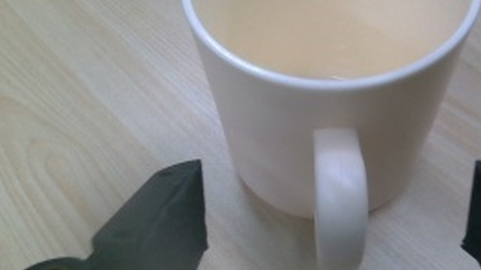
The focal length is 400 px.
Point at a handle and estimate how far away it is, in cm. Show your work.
Pixel: (341, 174)
Endpoints: (317, 201), (367, 201)
Apparent size = 367 − 317 = 50 px
Actual size ≈ 1.2 cm
Distance = focal length × actual size ÷ apparent size = 400 × 1.2 ÷ 50 = 9.6 cm
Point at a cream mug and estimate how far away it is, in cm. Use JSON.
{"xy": [332, 19], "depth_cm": 17.5}
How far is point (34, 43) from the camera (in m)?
0.23
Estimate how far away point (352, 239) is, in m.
0.10
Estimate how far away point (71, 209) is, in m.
0.18
